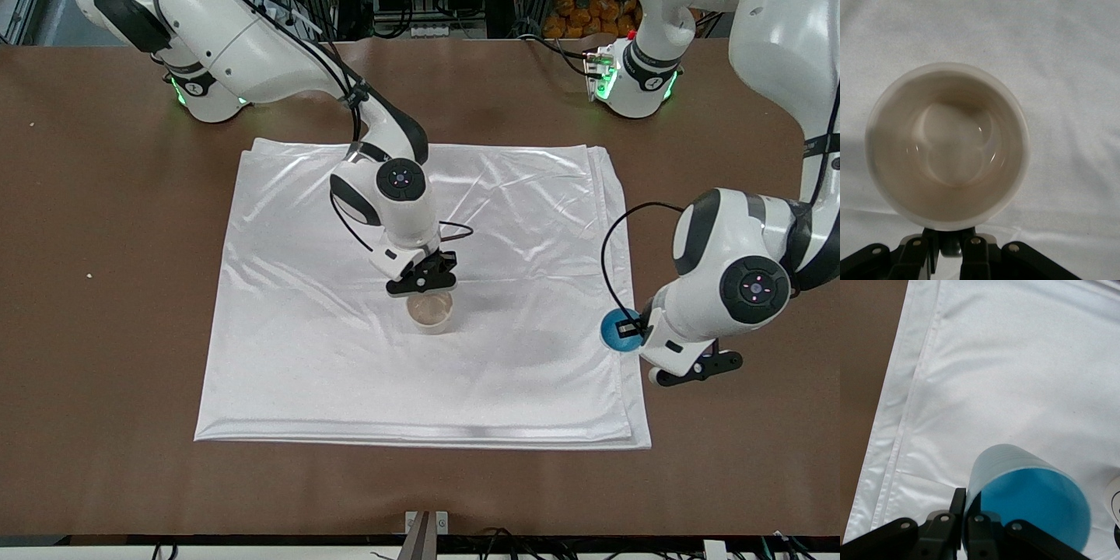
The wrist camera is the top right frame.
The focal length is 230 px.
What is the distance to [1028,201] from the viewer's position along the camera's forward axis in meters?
0.241

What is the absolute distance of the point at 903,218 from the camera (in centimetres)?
23.5

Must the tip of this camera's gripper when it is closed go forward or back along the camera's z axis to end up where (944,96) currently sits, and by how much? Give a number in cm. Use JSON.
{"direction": "forward", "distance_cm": 2.8}

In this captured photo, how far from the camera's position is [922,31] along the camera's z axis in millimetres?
221

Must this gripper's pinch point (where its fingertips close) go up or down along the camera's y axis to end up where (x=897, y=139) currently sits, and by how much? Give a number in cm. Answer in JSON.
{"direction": "up", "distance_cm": 6.1}

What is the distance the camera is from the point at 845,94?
22.3 cm

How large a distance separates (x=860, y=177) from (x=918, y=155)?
0.088 m

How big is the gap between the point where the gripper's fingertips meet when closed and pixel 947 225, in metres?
0.025

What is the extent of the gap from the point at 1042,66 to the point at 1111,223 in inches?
7.08

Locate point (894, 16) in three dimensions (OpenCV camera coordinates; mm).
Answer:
(-85, -123, 219)

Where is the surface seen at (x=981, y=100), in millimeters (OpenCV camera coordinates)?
(1, -35, 200)

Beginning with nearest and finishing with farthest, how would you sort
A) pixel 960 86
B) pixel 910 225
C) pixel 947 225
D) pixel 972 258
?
pixel 972 258
pixel 947 225
pixel 960 86
pixel 910 225

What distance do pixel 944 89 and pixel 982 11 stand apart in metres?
0.099

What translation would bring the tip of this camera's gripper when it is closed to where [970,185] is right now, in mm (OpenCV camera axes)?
(12, -20, 35)

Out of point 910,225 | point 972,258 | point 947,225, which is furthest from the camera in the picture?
point 910,225

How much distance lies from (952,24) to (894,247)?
24.0cm

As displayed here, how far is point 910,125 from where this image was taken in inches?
7.13

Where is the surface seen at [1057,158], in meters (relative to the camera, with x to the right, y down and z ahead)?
(0.080, 0.019, 0.237)

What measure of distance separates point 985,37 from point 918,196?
164 mm

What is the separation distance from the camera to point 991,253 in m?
0.113

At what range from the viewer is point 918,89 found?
0.544ft

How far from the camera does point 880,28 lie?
21.9 centimetres

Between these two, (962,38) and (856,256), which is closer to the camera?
(856,256)

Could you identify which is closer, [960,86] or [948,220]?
[948,220]

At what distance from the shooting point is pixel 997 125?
0.204m

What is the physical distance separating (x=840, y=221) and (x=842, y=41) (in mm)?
189

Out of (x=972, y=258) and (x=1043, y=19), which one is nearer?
(x=972, y=258)
